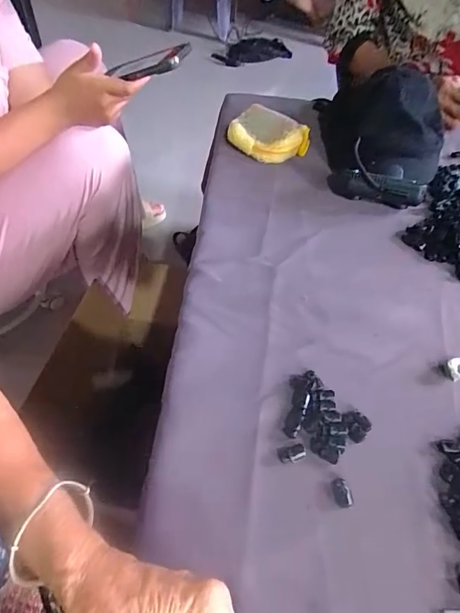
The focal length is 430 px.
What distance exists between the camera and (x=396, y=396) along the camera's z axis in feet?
1.253

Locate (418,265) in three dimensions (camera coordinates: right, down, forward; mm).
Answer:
(217, -48, 491)

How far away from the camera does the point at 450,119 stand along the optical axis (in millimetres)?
647

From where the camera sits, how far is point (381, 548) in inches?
11.92

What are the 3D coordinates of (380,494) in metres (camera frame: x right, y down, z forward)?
(0.115, 0.145, 0.328)

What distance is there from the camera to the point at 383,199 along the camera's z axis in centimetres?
54.3

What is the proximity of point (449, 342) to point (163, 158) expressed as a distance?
1.332m

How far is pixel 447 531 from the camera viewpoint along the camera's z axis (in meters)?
0.313

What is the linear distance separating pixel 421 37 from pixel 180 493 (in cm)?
78.5

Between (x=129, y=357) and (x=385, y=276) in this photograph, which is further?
(x=129, y=357)

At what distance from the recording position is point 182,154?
1555mm

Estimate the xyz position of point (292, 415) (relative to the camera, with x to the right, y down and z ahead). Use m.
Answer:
(0.053, 0.093, 0.363)

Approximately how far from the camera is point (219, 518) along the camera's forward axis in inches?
12.34

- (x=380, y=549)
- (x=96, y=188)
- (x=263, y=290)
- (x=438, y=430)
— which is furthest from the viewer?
(x=96, y=188)

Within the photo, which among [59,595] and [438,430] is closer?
[59,595]

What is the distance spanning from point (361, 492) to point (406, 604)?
72 mm

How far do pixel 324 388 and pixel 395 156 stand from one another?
0.354 metres

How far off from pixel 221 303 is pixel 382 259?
197 mm

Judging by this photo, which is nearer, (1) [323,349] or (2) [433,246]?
(1) [323,349]

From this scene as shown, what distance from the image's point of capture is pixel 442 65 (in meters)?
0.680

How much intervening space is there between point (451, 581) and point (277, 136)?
53.4 cm

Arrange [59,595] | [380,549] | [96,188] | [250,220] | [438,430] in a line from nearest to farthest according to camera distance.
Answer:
[59,595]
[380,549]
[438,430]
[250,220]
[96,188]

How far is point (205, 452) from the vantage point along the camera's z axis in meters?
0.342
